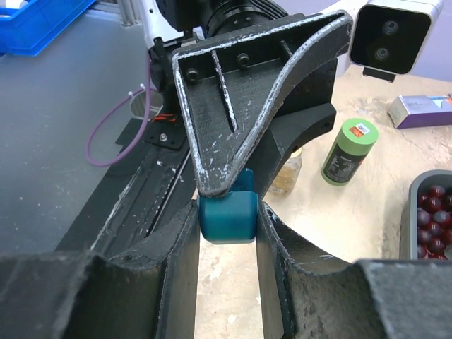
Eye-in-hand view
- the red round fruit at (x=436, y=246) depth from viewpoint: 357 millimeters
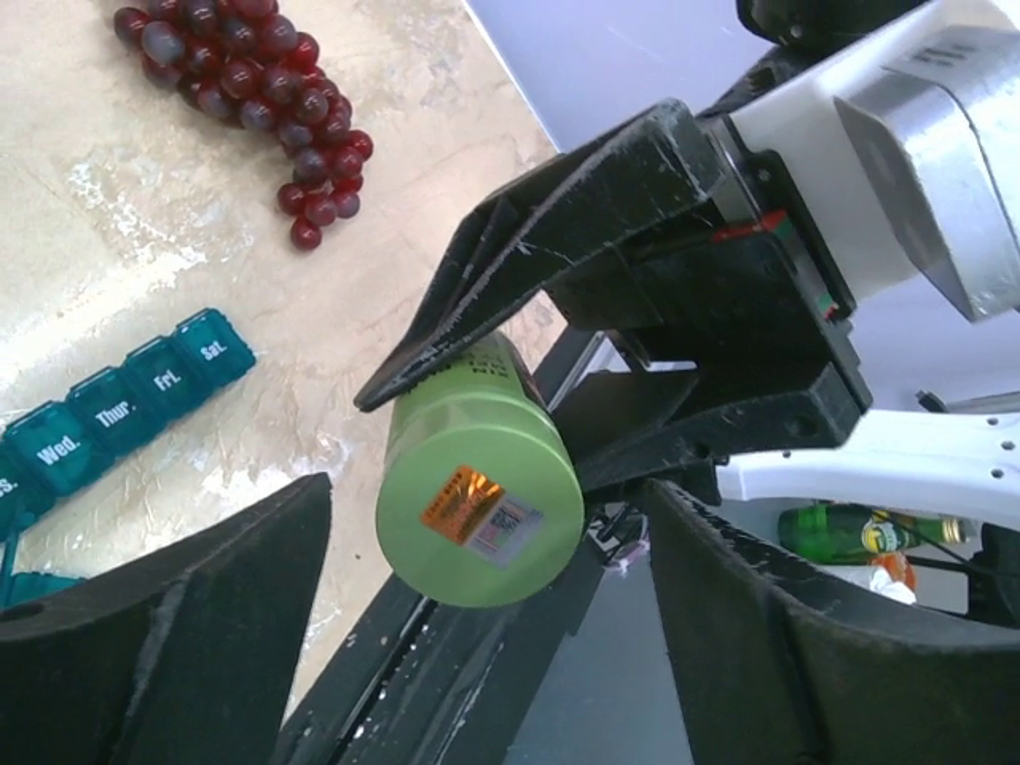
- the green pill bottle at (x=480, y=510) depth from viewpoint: 146 millimeters
